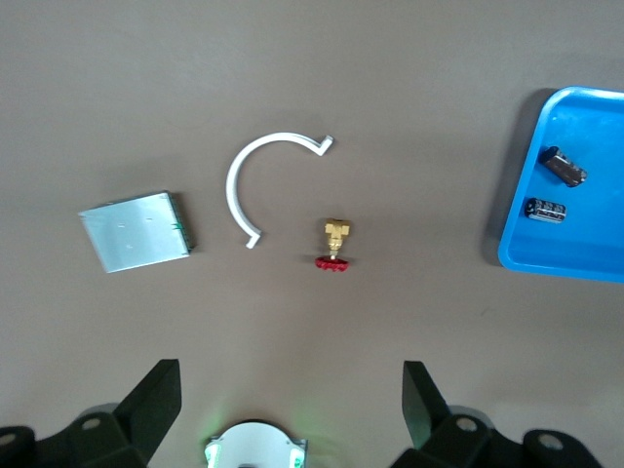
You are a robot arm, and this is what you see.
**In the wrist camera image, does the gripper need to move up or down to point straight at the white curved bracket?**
Up

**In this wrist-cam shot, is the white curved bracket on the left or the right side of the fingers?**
Right

